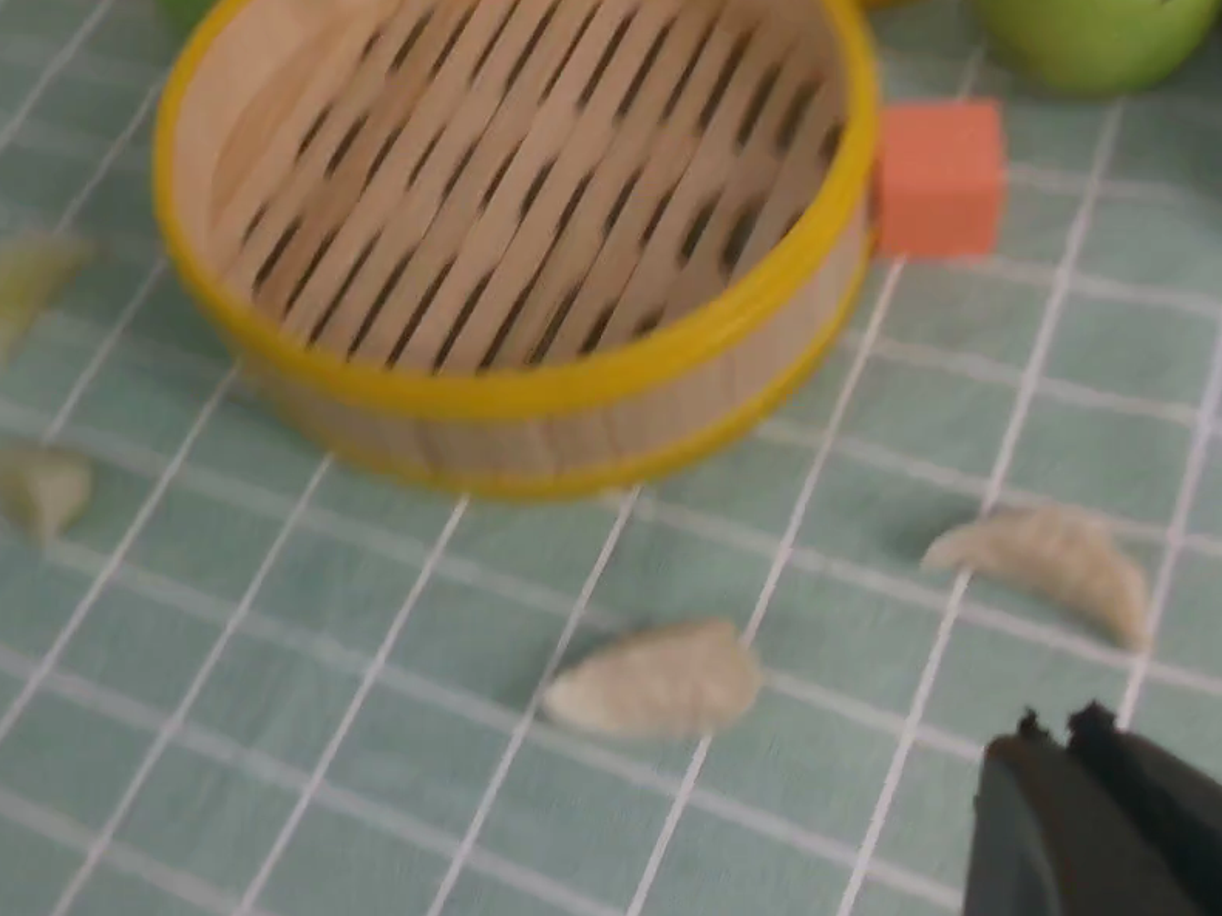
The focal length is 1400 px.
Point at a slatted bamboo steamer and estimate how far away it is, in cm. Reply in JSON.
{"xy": [515, 132], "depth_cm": 47.2}
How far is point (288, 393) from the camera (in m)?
0.416
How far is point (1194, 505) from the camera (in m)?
0.393
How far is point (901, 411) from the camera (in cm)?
42.4
